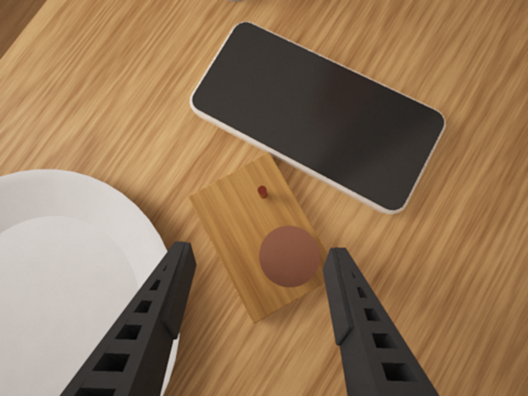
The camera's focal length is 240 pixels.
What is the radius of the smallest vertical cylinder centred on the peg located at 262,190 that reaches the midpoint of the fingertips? approx. 3 centimetres
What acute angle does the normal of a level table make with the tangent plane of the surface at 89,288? approx. 90°
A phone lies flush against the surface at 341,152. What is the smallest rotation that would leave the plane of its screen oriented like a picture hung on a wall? approx. 90°
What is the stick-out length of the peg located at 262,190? approx. 2 centimetres
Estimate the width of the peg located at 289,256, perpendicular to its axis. approx. 3 centimetres
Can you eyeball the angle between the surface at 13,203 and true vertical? approx. 68°
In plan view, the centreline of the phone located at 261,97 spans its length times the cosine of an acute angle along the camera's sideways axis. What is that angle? approx. 29°
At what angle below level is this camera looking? approx. 82°
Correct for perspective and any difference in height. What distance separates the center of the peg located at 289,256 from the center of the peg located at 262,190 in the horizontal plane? approx. 4 centimetres
